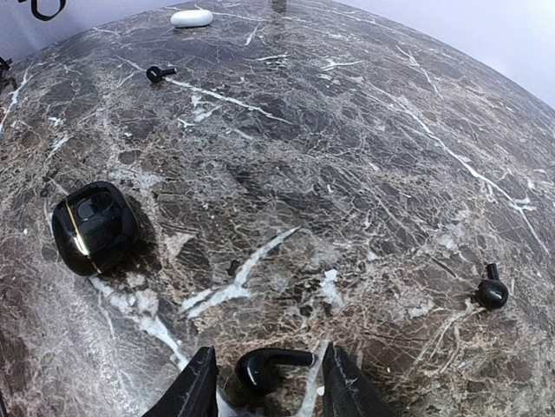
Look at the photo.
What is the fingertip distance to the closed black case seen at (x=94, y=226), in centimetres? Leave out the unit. 9.8
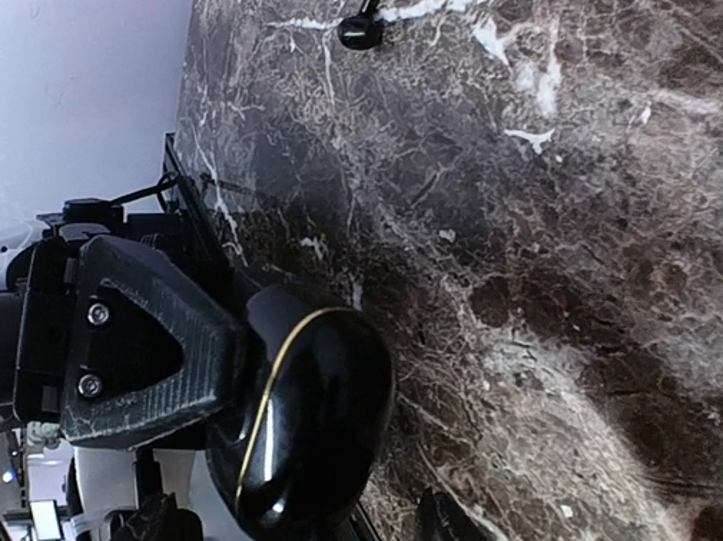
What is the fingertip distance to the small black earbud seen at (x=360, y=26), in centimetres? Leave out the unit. 17.7
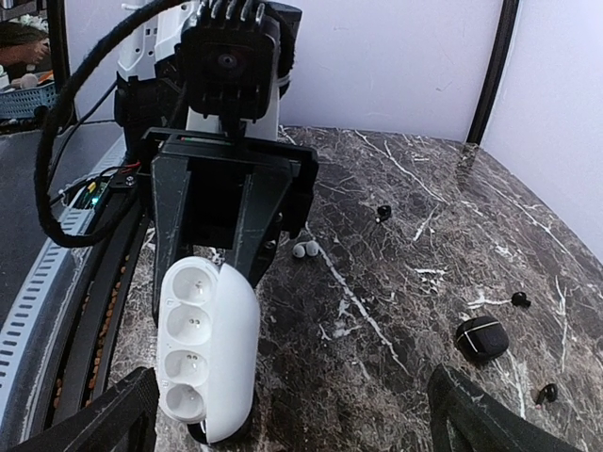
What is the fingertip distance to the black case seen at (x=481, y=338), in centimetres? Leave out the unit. 23.0
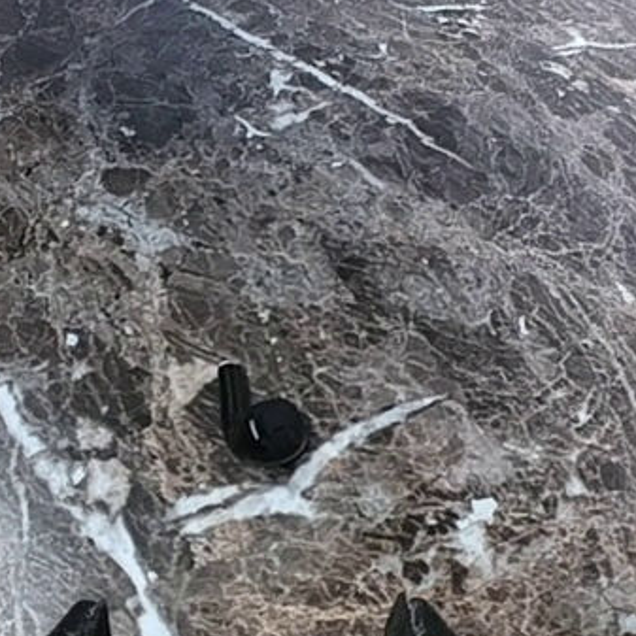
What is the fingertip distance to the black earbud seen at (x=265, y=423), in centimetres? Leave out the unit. 5.3
